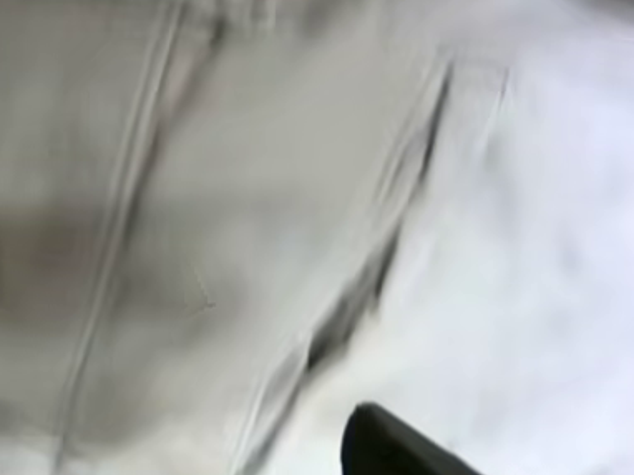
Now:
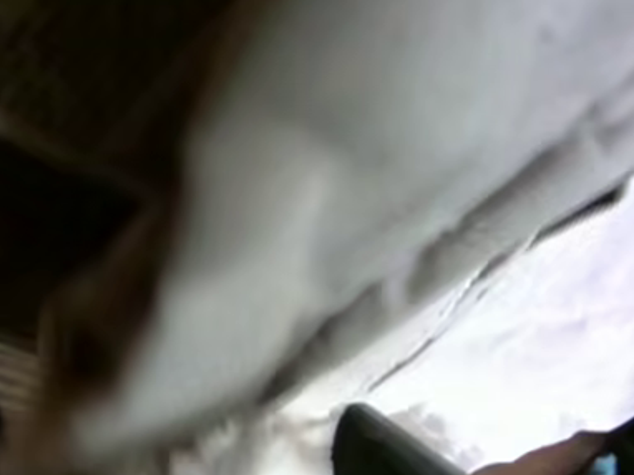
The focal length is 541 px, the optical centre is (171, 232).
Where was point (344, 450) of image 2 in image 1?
on the gripper
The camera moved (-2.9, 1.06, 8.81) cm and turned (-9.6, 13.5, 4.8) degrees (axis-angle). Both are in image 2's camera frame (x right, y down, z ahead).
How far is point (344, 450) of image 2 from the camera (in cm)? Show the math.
In image 1: it moves with the camera, so can't triangulate
Depth by eye ≈ 9.1 cm
